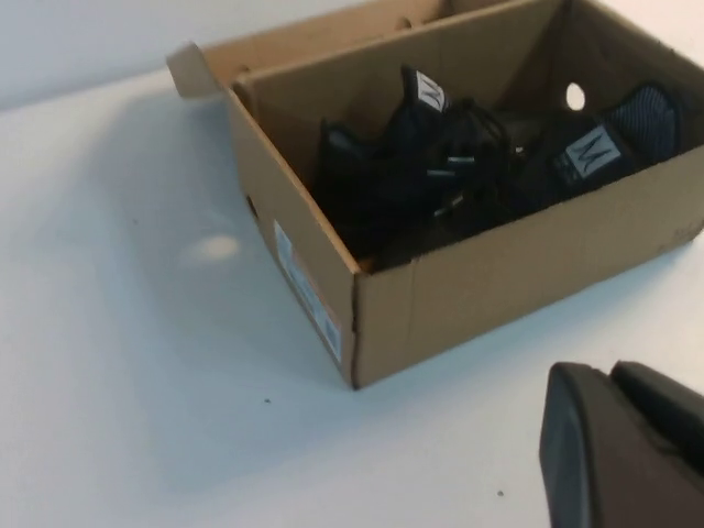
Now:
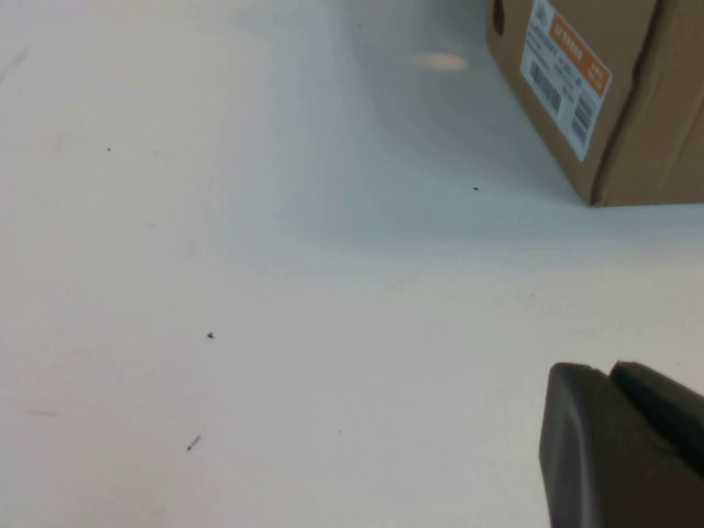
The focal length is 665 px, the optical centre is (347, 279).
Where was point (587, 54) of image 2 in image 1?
[321, 294]
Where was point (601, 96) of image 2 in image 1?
[337, 330]
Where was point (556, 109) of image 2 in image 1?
[312, 312]
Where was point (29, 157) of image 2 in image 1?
out of view
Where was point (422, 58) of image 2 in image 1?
[200, 248]
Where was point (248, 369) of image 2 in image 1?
out of view
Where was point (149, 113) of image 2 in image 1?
out of view
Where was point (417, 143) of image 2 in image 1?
[214, 362]
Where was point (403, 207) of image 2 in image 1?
[215, 443]
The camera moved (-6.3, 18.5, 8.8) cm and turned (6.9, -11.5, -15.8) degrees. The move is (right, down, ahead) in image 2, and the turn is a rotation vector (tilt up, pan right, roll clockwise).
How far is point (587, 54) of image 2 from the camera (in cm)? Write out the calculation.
Same point in image 1: (321, 294)
Lens distortion: small
Corrected for the turn = (321, 294) rotated by (-6.9, 11.5, 15.8) degrees = (440, 385)
Disparity in y = 385 - 54 = 331 px
Pixels from centre = 385 - 279 = 106 px
Depth = (focal length * move down - pixels from centre * move ahead) / disparity = (665 * 18.5 - 106 * 8.8) / 331 = (12302.5 - 932.8) / 331 = 11369.7 / 331 = 34.3 cm
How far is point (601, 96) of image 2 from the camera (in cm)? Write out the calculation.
Same point in image 1: (337, 330)
Lens distortion: small
Corrected for the turn = (337, 330) rotated by (-6.9, 11.5, 15.8) degrees = (446, 426)
Disparity in y = 426 - 96 = 330 px
Pixels from centre = 426 - 279 = 147 px
Depth = (focal length * move down - pixels from centre * move ahead) / disparity = (665 * 18.5 - 147 * 8.8) / 330 = (12302.5 - 1293.6) / 330 = 11008.9 / 330 = 33.4 cm
